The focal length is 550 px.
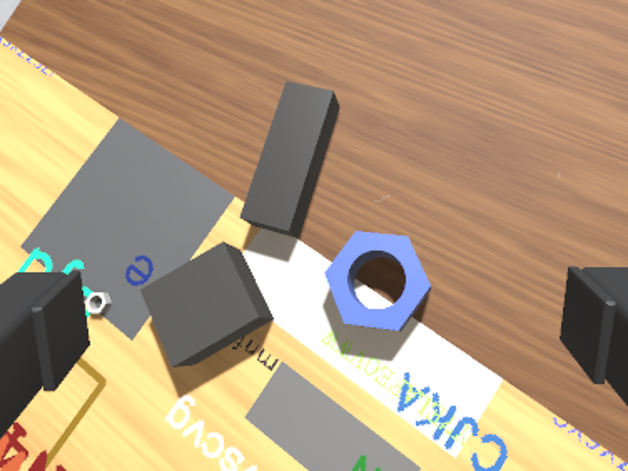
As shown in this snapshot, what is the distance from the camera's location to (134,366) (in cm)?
26.6

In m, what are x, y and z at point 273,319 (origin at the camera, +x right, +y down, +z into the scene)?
(-0.018, 0.038, 0.256)

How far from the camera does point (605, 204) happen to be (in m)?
0.236

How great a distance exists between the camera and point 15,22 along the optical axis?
32.4cm

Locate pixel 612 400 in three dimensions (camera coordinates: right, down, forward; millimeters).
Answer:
(121, 66, 223)

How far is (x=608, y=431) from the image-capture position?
0.222 metres

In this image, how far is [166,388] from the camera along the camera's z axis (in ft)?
0.856

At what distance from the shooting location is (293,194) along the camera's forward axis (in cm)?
24.4

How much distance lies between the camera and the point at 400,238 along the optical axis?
0.230 m

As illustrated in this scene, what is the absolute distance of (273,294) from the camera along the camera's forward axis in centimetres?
25.8
